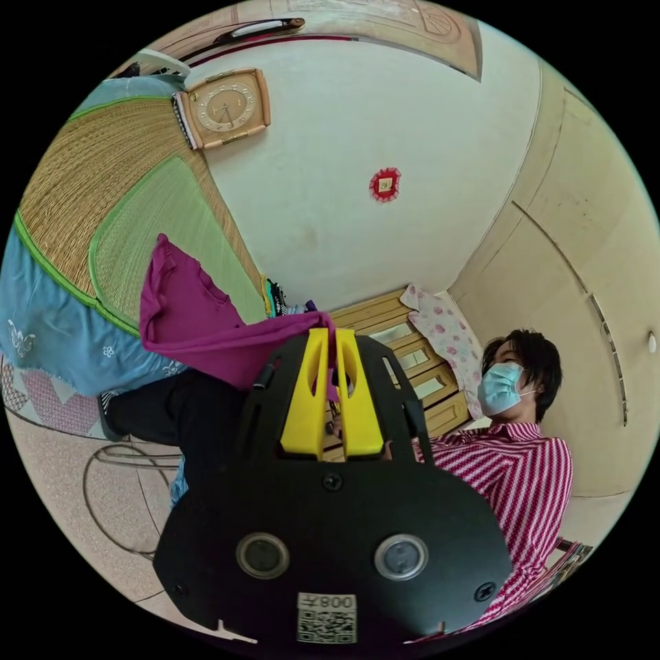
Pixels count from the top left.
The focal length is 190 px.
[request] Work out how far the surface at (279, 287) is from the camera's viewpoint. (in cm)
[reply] 165.9 cm from the camera.
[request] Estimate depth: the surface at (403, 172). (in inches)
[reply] 44.5 in or so.
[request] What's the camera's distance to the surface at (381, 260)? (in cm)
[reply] It's about 206.6 cm away.
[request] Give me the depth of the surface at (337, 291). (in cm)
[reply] Depth: 231.9 cm.
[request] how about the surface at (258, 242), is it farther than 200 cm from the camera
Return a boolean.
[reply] False
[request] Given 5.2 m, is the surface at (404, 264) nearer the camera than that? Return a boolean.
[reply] True
